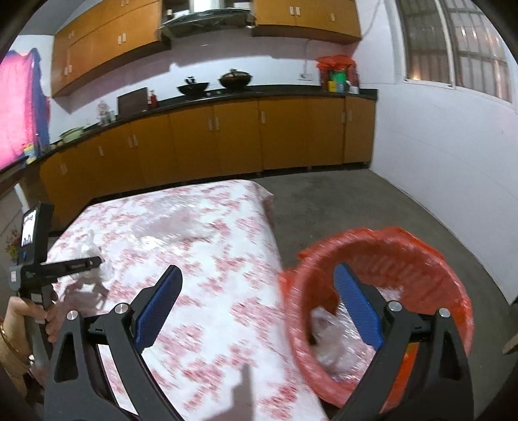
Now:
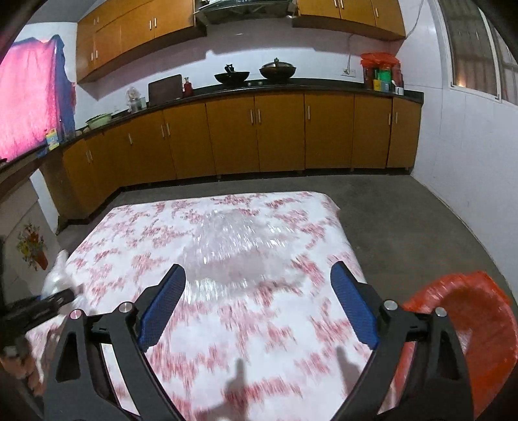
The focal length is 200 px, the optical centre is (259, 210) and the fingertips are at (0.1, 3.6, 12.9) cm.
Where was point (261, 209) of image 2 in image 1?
[196, 194]
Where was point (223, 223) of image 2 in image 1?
[164, 203]
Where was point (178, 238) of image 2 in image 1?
[136, 219]
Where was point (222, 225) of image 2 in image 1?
[163, 204]
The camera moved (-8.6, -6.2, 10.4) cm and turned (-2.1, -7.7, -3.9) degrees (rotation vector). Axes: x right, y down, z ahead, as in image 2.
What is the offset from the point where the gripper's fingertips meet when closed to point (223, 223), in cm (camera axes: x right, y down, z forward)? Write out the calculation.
Same point in image 1: (164, 203)
Lens distortion: small
Without the rotation = (164, 203) rotated by (2.1, 7.7, 3.9) degrees = (196, 191)
Disparity in y = 191 - 223 = -32 px
Pixels from centre = 191 - 210 = -19 px
Depth = (focal length * move down - pixels from centre * move ahead) / disparity = (200 * (-6.2) - (-19) * 10.4) / (-32) = (-1240 - (-197.6)) / (-32) = -1042.4 / (-32) = 32.6 cm
Right of the camera = (x - centre x) * depth / focal length = (223 - 259) * 32.6 / 200 = -5.9 cm
Down from the camera = (y - centre y) * depth / focal length = (223 - 210) * 32.6 / 200 = 2.1 cm
From the fingertips = (right, down, depth) - fingertips = (-5.9, 2.1, 32.6) - (0.1, 3.6, 12.9) = (-6.0, -1.5, 19.7) cm
Is that point where the fingertips would close? no
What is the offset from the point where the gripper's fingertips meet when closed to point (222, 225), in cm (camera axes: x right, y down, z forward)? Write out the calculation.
Same point in image 1: (163, 204)
Lens distortion: small
Without the rotation = (163, 204) rotated by (2.1, 7.7, 3.9) degrees = (195, 192)
Disparity in y = 192 - 225 = -33 px
Pixels from centre = 192 - 210 = -18 px
Depth = (focal length * move down - pixels from centre * move ahead) / disparity = (200 * (-6.2) - (-18) * 10.4) / (-33) = (-1240 - (-187.2)) / (-33) = -1052.8 / (-33) = 31.9 cm
Right of the camera = (x - centre x) * depth / focal length = (222 - 259) * 31.9 / 200 = -5.9 cm
Down from the camera = (y - centre y) * depth / focal length = (225 - 210) * 31.9 / 200 = 2.4 cm
From the fingertips = (right, down, depth) - fingertips = (-5.9, 2.4, 31.9) - (0.1, 3.6, 12.9) = (-6.0, -1.2, 19.0) cm
Is that point where the fingertips would close? no
